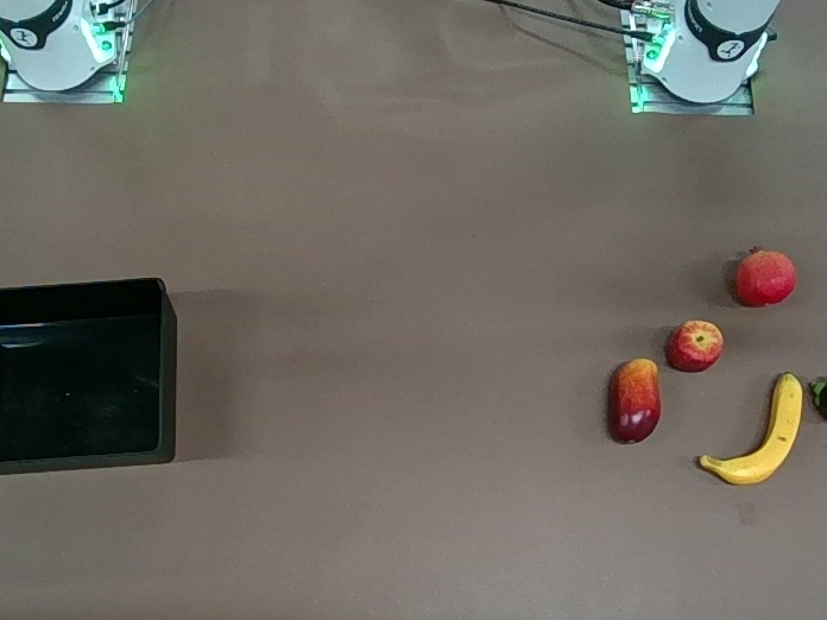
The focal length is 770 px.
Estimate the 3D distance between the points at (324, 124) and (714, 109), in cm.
63.1
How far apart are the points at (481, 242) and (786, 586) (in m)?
0.63
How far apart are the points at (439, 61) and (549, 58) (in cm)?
18.3
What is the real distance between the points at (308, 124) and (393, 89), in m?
0.15
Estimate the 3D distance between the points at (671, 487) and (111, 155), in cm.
97.8
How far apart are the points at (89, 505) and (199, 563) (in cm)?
17.1
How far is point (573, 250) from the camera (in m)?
1.17
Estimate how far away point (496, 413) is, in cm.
109.5
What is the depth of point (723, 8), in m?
1.10
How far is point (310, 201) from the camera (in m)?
1.20
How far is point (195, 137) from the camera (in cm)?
123.6
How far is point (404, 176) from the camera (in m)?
1.21
